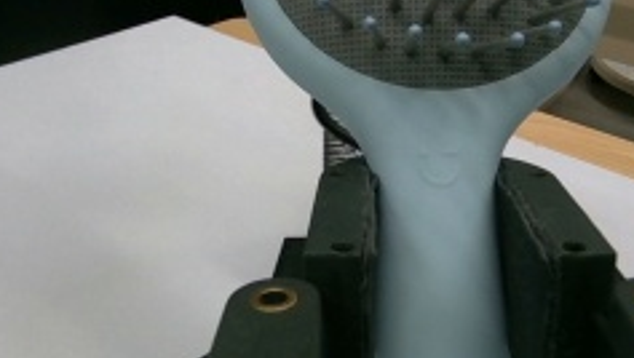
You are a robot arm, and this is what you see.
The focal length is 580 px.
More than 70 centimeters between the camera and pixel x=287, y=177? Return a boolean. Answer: False
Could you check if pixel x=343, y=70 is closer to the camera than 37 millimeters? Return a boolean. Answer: False
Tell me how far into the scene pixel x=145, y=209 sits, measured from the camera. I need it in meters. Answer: I'd say 0.352 meters.
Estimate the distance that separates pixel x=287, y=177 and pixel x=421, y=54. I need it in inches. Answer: Roughly 11.9 inches in a straight line.
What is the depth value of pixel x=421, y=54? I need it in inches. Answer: Its depth is about 3.2 inches.
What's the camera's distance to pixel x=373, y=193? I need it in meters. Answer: It's 0.082 meters away.
